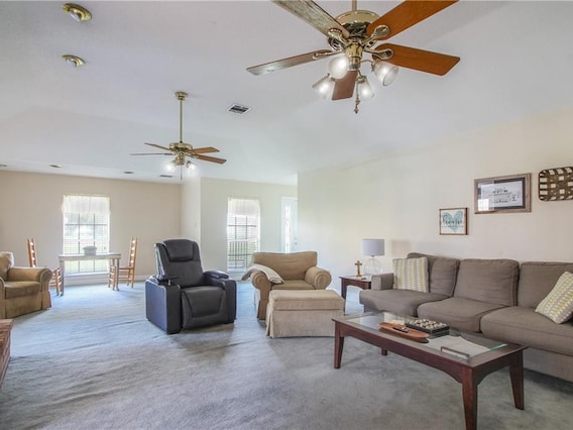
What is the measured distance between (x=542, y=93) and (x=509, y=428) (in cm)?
302

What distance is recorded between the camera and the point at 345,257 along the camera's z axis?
592 centimetres

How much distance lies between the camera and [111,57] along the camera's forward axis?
3100 millimetres

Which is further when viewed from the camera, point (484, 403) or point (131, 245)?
point (131, 245)

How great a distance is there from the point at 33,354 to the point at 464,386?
12.1 ft

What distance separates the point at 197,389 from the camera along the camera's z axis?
2564 mm

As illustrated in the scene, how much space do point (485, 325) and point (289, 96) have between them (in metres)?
3.17

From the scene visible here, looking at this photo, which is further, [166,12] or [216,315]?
[216,315]

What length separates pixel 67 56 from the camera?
122 inches

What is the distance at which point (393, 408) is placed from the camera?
2.32m

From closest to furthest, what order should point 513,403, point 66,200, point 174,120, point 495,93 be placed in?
point 513,403 → point 495,93 → point 174,120 → point 66,200

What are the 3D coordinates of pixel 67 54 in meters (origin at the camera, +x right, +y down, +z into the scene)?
(-2.01, -1.47, 3.06)

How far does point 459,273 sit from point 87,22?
4349 millimetres

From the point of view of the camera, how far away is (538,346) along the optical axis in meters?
2.67

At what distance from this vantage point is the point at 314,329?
3734 mm

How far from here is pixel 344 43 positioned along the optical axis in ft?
6.42

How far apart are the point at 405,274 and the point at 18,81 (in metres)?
5.00

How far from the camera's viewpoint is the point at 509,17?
2.66m

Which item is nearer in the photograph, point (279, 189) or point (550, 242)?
point (550, 242)

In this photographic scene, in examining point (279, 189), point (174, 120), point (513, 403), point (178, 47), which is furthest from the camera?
point (279, 189)

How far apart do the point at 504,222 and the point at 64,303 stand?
21.0 feet

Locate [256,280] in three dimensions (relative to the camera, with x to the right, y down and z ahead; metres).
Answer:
(-0.39, 0.84, 4.35)

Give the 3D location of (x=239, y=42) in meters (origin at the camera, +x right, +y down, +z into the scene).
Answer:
(-0.40, -1.45, 2.84)
